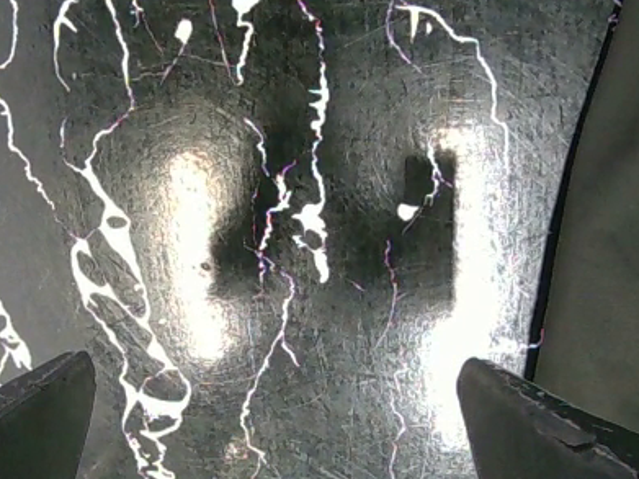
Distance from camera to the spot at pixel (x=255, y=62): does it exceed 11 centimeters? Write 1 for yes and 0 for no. 1
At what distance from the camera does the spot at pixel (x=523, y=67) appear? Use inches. Roughly 7.9 inches from the viewpoint.
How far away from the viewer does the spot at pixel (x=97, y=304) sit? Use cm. Approximately 22.1 centimeters.
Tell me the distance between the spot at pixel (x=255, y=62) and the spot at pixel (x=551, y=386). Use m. Around 0.146 meters.
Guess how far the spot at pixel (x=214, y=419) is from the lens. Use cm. Somewhere near 22.8 centimeters.
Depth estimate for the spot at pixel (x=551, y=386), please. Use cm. Around 21.9 centimeters.
